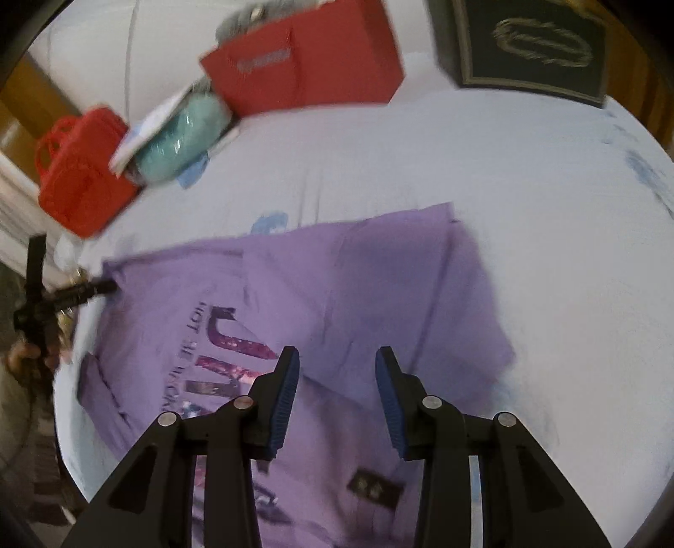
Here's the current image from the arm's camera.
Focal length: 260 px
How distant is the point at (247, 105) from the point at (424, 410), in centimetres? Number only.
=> 44.7
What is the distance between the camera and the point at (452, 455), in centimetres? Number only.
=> 5.3
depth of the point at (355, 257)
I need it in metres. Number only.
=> 0.175
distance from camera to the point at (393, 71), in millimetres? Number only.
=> 244
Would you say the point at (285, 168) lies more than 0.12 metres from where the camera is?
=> Yes
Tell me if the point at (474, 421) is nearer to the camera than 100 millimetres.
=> Yes
